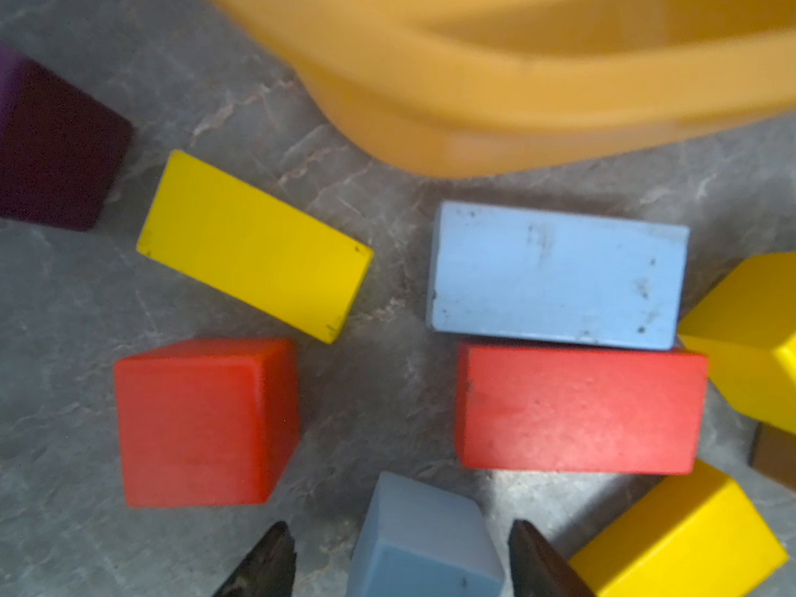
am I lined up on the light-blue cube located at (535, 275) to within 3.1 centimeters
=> no
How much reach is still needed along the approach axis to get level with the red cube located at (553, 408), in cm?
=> 0.9 centimeters in the pointing direction.
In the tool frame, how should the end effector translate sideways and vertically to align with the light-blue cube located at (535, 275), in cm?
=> The alignment correction needed for the light-blue cube located at (535, 275) in the end effector's frame is 3.2 centimeters right and 5.8 centimeters up.
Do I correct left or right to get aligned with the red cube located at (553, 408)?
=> Hmm, right.
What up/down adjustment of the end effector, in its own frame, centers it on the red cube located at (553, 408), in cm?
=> The TCP, moving up or down in the tool frame to center on the red cube located at (553, 408), needs to go 3.0 centimeters up.
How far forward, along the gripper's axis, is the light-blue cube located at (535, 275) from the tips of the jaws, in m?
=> The light-blue cube located at (535, 275): 0.019 meters.
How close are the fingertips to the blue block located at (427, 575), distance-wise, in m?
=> About 0.020 meters from the blue block located at (427, 575).
